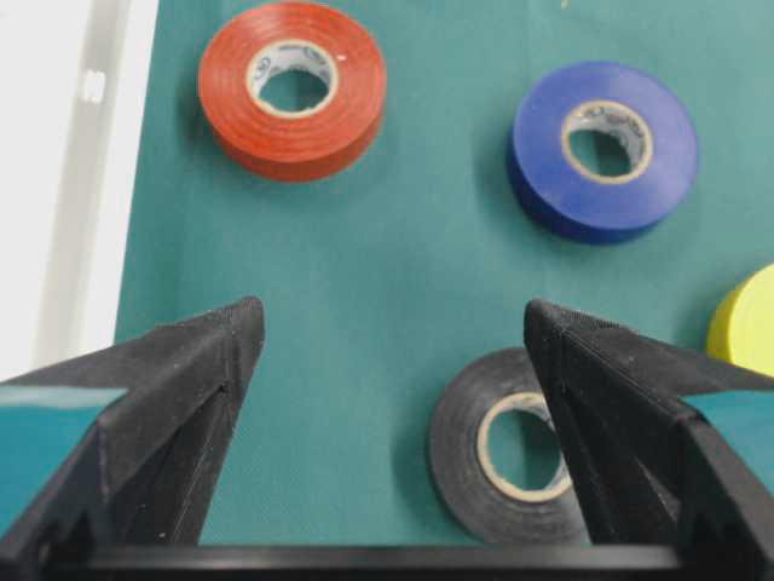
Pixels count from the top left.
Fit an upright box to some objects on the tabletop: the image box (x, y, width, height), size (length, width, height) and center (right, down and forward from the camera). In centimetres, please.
blue tape roll: [509, 62, 189, 181], [7.5, 7.1, 1.9], [8.6, -5.4, 31.3] cm

